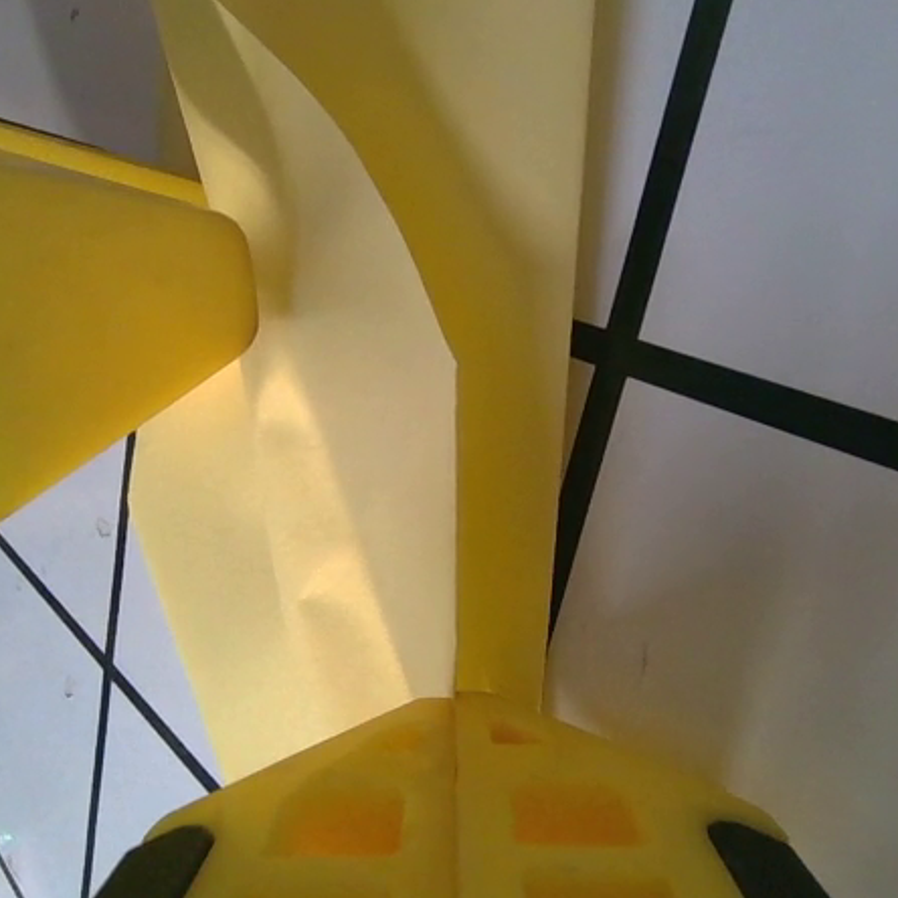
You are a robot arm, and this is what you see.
<question>Please give the three-axis offset from the jaws to the yellow paper located at (x=383, y=104). In meters, please. Leave out the unit. Positive means right and up and forward.</question>
<answer>[-0.008, 0.066, 0.038]</answer>
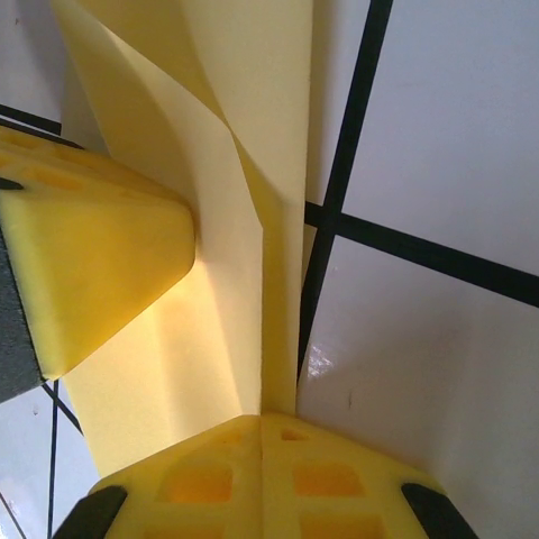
<question>Please give the three-axis offset from the jaws to the yellow paper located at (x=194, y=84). In meters, please. Leave out the unit. Positive means right and up and forward.</question>
<answer>[-0.014, 0.067, 0.031]</answer>
